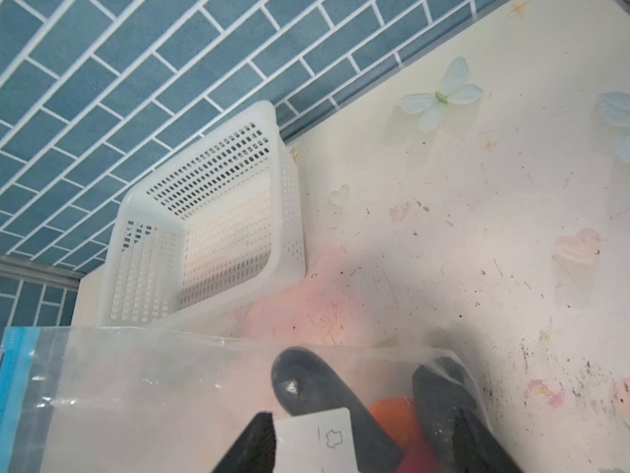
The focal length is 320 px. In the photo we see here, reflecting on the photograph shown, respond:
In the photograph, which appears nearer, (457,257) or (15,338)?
(15,338)

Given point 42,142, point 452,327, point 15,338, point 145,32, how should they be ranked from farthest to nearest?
point 42,142, point 145,32, point 452,327, point 15,338

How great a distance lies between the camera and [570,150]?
31.3 centimetres

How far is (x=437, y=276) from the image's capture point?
352mm

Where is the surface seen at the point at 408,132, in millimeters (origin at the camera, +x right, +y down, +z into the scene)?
(135, -137, 444)

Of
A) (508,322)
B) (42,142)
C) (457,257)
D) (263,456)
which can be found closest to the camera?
(263,456)

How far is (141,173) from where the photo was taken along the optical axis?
2.159 ft

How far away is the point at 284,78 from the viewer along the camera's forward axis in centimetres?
53.1

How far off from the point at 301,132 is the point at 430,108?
25.7cm

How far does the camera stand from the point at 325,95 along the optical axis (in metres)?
0.564

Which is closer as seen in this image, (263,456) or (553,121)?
(263,456)

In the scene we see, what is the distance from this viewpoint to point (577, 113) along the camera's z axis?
320 mm

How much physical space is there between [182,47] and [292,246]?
11.98 inches

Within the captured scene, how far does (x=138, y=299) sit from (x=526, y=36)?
0.671 m

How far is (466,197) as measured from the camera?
364 millimetres

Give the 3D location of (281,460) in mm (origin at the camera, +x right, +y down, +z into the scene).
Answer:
(-14, 94, 148)

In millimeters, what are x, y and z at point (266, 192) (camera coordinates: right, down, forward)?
(-77, -69, 571)

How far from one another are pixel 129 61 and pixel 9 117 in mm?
204

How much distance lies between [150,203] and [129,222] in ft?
0.150

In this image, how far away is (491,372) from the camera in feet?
0.952

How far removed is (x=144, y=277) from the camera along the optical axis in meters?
0.586

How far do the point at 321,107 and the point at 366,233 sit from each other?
267 millimetres

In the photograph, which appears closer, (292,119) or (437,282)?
(437,282)
